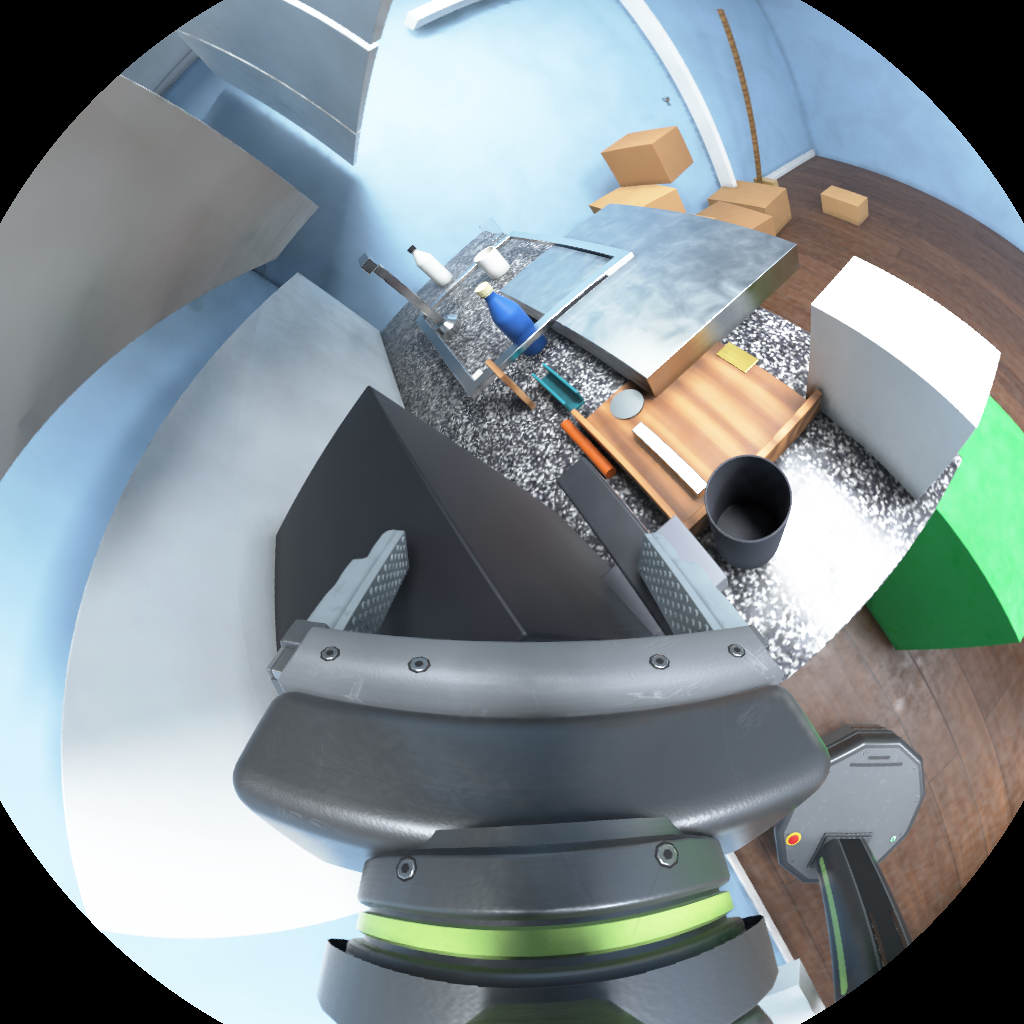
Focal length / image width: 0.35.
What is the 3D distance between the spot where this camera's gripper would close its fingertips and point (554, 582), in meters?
0.046

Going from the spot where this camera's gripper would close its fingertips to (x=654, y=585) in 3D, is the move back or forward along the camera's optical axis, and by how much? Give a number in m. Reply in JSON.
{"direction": "back", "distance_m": 0.020}

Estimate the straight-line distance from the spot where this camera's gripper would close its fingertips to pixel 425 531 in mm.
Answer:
49

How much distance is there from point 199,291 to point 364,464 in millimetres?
693

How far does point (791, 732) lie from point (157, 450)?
48.0cm

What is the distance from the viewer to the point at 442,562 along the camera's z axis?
0.505 feet

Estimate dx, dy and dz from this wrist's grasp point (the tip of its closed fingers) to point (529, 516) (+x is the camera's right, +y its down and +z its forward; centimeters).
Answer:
(1.0, -1.4, 16.9)

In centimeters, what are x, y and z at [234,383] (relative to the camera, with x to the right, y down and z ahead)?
(-43.4, -20.1, 41.0)

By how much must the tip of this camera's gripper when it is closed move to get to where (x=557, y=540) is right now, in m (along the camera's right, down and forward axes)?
(0.037, 0.009, 0.171)

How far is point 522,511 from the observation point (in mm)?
327

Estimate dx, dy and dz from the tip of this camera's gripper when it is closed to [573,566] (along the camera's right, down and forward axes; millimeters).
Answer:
(44, 26, 120)

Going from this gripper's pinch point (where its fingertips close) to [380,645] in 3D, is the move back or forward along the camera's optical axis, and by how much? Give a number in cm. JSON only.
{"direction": "back", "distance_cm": 9.2}

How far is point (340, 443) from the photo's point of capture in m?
0.285

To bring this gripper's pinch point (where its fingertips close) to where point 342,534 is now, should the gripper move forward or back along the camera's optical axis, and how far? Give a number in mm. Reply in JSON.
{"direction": "forward", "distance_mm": 60}

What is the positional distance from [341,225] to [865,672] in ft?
9.039

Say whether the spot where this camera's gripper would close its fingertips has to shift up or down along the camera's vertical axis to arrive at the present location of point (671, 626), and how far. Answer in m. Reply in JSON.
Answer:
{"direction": "down", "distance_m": 0.025}

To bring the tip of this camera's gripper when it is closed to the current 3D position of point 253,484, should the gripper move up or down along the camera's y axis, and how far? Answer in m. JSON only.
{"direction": "up", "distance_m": 0.051}

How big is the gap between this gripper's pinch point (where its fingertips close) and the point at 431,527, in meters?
0.046

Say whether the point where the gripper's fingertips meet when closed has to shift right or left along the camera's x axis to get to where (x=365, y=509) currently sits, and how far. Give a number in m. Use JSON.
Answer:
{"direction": "left", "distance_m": 0.100}

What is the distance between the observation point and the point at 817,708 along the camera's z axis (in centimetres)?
74.6
